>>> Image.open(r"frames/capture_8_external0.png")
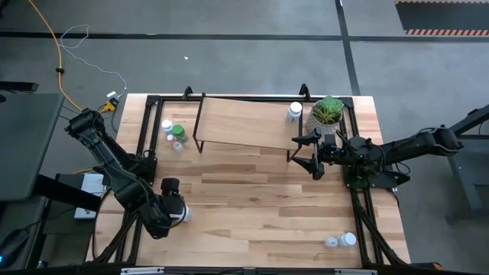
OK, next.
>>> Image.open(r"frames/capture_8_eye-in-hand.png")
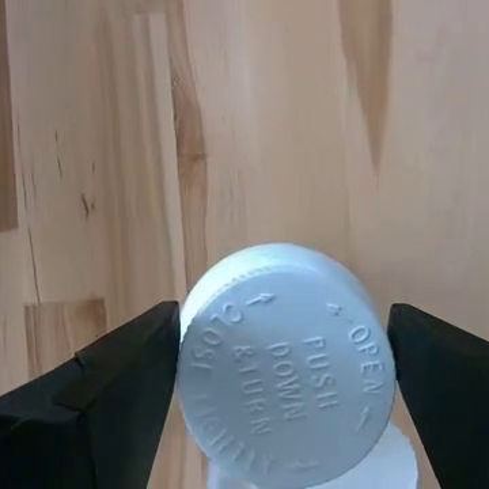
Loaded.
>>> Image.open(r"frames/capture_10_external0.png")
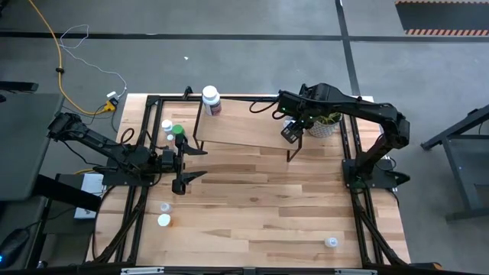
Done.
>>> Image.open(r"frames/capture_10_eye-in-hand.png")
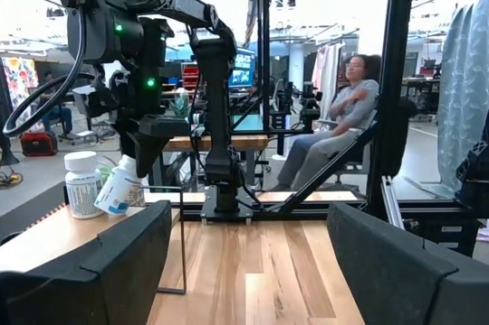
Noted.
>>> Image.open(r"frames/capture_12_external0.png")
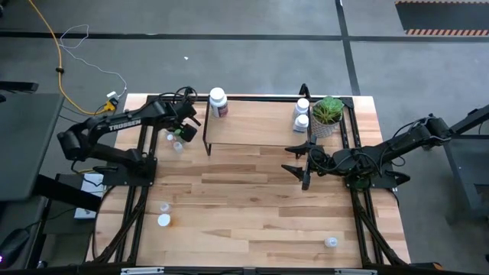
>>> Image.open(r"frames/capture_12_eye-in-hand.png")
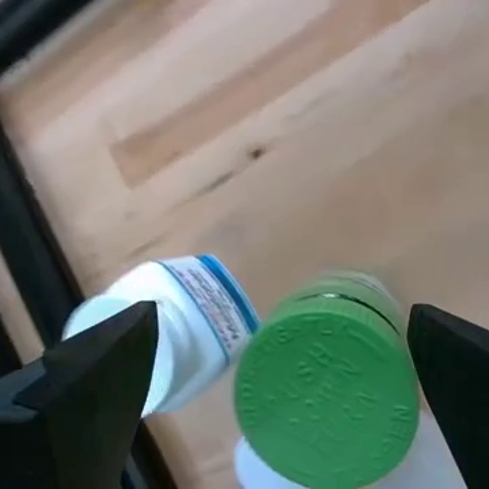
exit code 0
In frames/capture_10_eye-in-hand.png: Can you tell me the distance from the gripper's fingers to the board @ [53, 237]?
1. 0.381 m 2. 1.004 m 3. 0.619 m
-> 1. 0.381 m
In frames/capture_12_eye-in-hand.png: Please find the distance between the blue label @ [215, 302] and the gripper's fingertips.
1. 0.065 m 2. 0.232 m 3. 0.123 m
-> 1. 0.065 m
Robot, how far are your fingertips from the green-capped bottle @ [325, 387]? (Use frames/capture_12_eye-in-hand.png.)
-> 0.017 m
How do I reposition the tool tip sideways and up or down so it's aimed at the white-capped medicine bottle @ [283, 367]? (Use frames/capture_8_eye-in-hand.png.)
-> 0.004 m to the left / 0.001 m down
